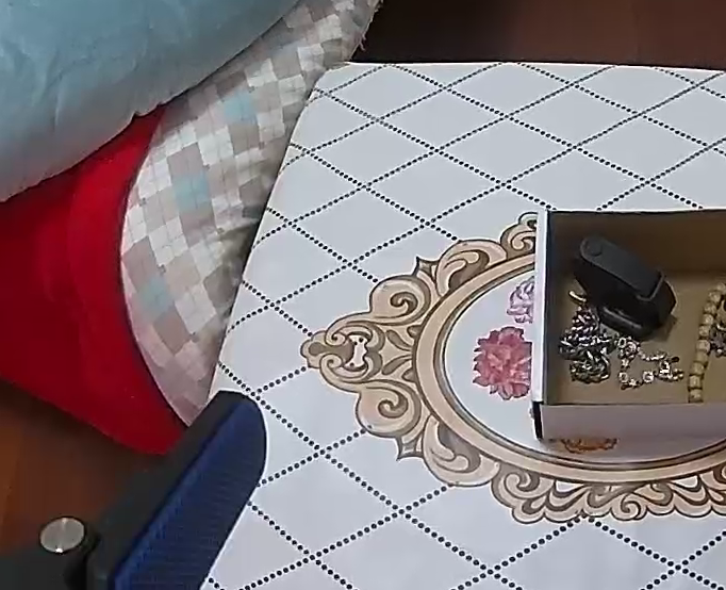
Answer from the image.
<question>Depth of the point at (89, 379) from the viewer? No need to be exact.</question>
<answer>59 cm</answer>
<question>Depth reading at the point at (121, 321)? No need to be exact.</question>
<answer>50 cm</answer>
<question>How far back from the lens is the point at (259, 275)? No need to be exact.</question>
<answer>48 cm</answer>
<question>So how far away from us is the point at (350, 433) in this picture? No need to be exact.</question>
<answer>41 cm</answer>
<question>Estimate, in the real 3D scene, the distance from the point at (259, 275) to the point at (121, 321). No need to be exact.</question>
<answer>13 cm</answer>
